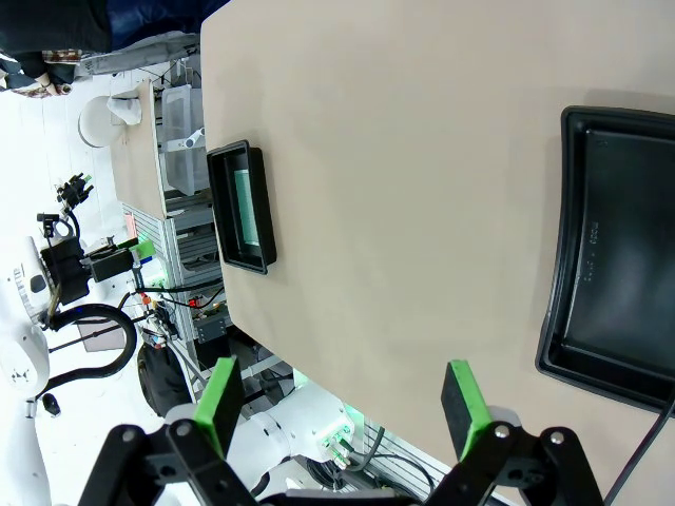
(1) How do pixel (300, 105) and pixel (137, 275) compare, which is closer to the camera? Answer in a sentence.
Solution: Pretty sure it's pixel (300, 105).
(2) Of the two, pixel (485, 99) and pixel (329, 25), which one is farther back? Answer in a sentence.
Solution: Pixel (329, 25), it's more distant.
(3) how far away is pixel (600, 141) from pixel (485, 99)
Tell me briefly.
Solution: Straight line: 96 millimetres.
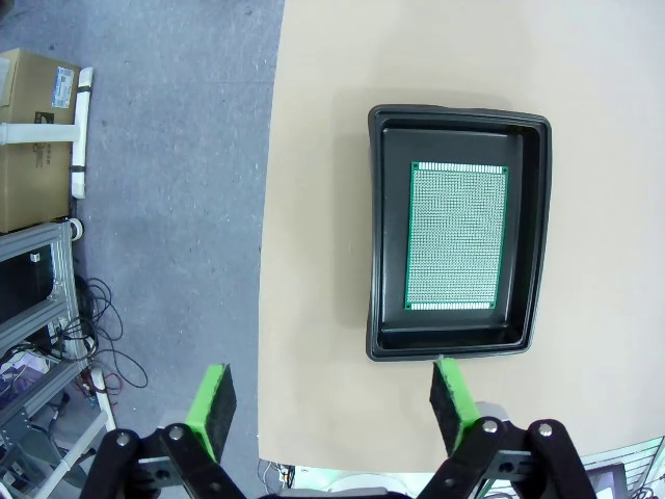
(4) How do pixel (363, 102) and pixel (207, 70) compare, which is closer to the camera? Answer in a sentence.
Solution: Pretty sure it's pixel (363, 102).
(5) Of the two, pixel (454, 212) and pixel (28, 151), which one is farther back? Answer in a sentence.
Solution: Pixel (28, 151), it's more distant.
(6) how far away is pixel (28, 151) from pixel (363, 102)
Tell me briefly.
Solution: Straight line: 1209 millimetres.
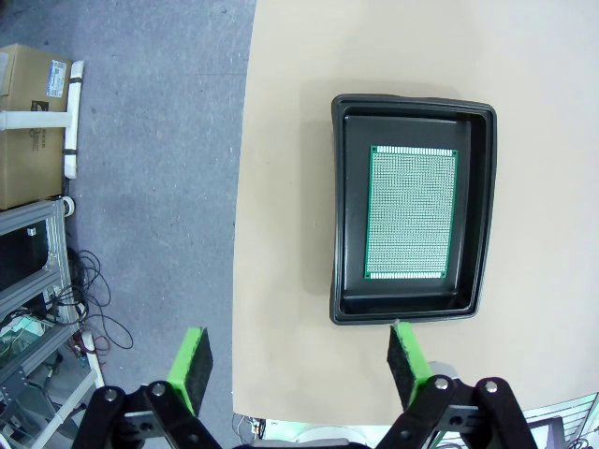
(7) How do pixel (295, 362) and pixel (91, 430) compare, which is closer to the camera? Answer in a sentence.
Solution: Pretty sure it's pixel (91, 430).
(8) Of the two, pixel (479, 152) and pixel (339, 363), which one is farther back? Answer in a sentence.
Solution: Pixel (339, 363), it's more distant.
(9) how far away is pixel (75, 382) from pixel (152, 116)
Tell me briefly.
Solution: Straight line: 1445 millimetres.
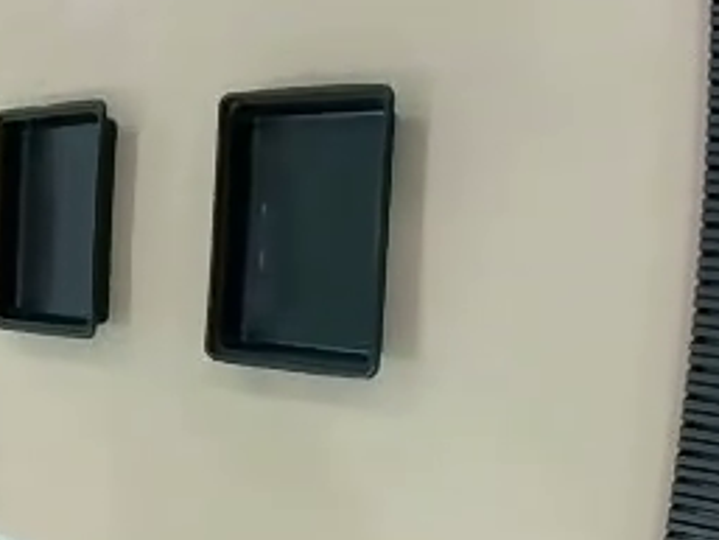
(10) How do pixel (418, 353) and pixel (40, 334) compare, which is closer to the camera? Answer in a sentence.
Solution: Pretty sure it's pixel (418, 353).
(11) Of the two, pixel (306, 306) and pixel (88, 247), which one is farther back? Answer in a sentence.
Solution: Pixel (88, 247), it's more distant.
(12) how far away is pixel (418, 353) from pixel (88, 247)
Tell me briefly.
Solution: Straight line: 313 millimetres.
